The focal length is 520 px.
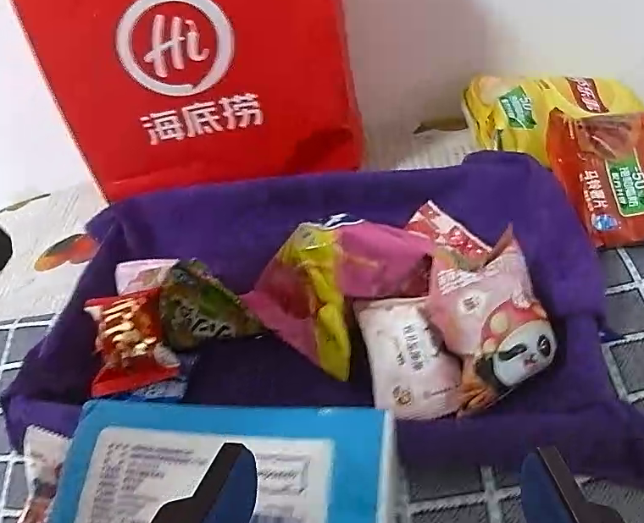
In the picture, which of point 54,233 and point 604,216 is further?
point 54,233

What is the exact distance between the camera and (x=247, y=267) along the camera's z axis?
0.372 metres

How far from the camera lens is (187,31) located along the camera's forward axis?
327 mm

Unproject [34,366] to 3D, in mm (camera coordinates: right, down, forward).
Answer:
(-184, 60, 290)

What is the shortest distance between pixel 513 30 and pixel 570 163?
0.189 metres

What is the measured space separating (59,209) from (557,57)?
0.538 meters

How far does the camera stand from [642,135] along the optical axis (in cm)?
31.7

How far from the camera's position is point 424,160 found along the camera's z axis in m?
0.447

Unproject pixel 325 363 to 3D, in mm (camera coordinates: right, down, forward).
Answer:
(2, 56, 283)

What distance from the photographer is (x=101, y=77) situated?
0.351 metres

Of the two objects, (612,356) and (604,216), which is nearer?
(612,356)

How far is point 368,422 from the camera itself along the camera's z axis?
203 millimetres

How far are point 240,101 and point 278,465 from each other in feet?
0.868

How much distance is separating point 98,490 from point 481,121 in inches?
15.21

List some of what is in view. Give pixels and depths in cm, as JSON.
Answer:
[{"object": "blue box", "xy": [342, 514], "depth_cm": 17.6}, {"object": "purple tray", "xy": [546, 422], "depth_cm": 20.9}]

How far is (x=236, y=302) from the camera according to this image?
296 mm

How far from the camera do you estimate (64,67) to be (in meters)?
0.342

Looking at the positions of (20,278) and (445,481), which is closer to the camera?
(445,481)
